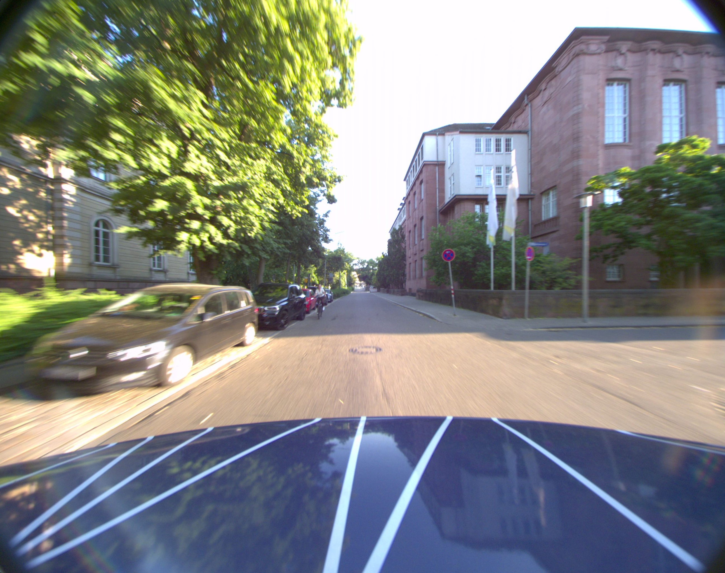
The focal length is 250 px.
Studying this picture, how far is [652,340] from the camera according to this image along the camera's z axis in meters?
7.47

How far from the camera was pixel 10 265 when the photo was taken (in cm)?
1406

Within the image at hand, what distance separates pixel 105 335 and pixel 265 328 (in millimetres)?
5182

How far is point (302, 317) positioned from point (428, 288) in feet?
58.7

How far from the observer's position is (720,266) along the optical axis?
60.2 feet

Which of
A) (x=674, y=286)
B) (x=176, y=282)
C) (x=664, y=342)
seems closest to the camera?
(x=664, y=342)

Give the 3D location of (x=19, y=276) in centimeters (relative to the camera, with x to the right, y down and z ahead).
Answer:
(-1944, -73, 1438)

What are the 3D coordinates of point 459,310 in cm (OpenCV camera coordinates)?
(560, 127, 1491)

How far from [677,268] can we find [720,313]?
15.6 ft

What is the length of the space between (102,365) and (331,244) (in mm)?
22991

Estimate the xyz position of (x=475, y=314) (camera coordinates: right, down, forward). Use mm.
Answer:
(5906, 1298, 13455)

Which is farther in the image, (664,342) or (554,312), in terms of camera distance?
(554,312)

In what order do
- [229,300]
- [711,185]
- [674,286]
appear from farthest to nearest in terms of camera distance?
[674,286], [711,185], [229,300]

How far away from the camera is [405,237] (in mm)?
44138

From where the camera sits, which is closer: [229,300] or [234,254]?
[229,300]

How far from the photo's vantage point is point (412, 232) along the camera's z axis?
34.3m

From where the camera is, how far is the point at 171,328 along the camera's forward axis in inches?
170

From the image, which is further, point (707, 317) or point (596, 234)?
point (596, 234)

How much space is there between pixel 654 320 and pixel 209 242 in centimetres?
1974

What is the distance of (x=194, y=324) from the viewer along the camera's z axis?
4.72m

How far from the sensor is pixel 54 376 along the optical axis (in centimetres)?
335

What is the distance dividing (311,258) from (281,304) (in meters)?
18.1

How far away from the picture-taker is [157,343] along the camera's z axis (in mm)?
3968
